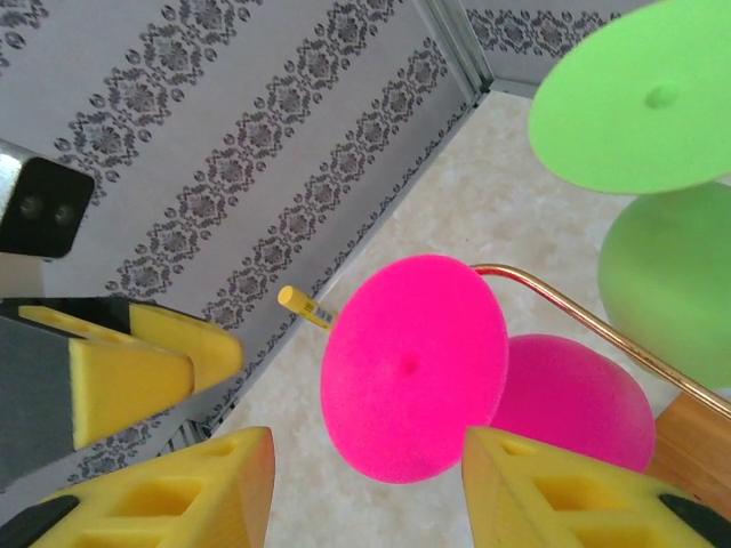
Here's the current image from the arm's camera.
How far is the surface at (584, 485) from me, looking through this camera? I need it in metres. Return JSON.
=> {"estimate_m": 0.07}
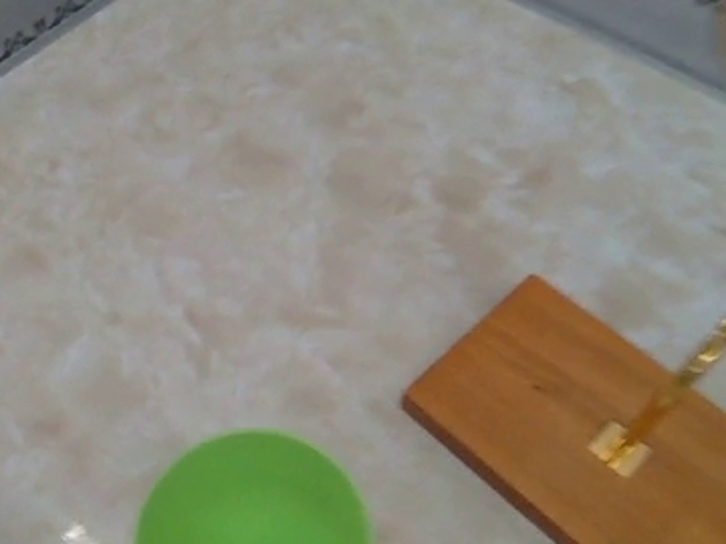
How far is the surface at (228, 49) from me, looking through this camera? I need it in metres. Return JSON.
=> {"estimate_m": 0.65}
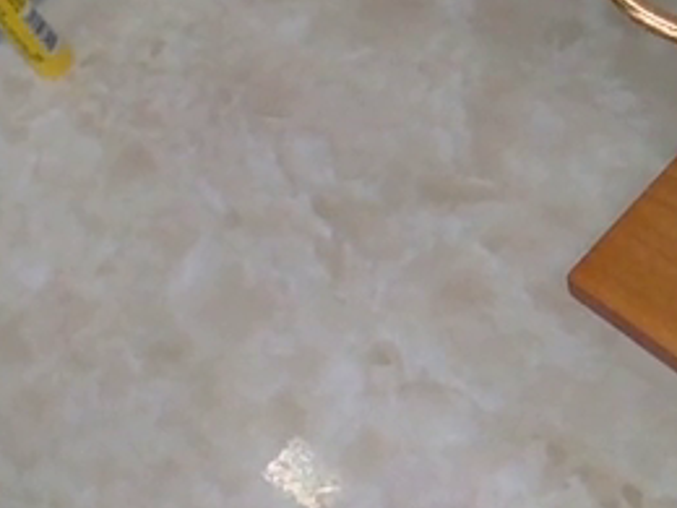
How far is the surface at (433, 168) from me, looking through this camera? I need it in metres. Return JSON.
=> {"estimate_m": 0.55}
